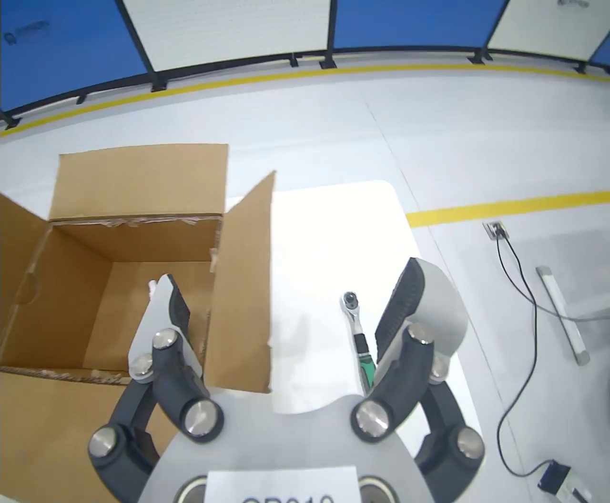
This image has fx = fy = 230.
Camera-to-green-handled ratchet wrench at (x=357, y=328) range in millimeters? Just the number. 414
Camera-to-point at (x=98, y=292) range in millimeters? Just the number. 449
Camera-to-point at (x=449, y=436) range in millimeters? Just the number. 64
